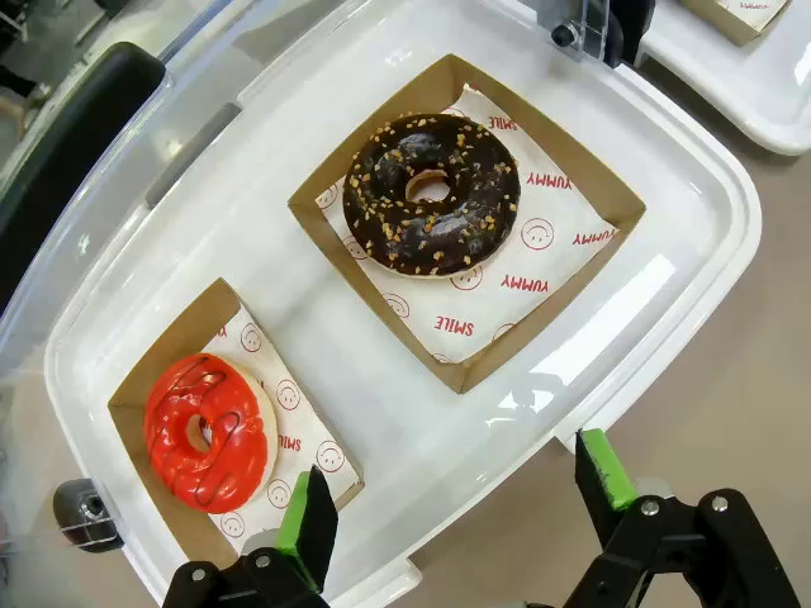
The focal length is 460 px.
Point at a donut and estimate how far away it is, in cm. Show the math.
Position in the image: (426, 237)
Endpoints: (344, 195), (518, 195)
Apparent span = 518 - 344 = 174 px
True span ~ 9.0 cm
Depth = focal length * true span / apparent span = 460 * 9.0 / 174 = 23.8 cm
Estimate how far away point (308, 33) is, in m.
0.283
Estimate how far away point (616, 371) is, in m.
0.203
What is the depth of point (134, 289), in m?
0.300
